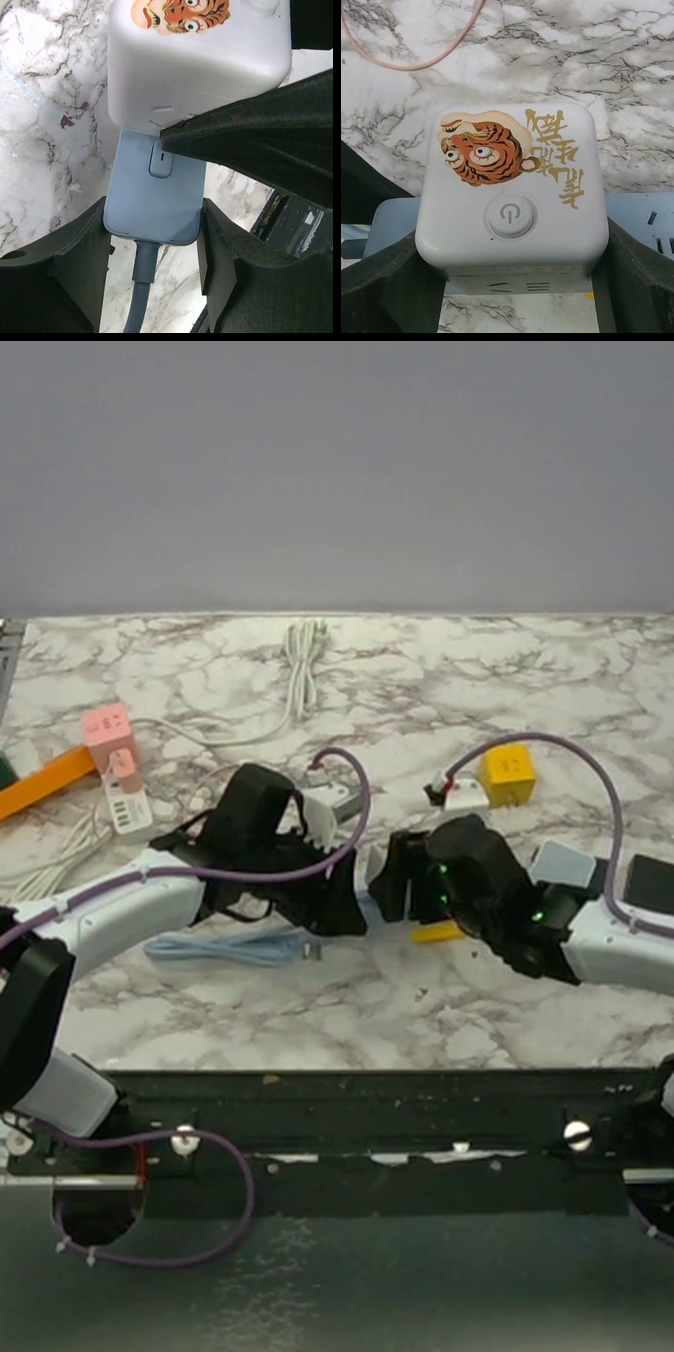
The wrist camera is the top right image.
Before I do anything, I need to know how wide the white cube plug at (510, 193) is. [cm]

5.5

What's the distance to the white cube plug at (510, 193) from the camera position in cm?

10.0

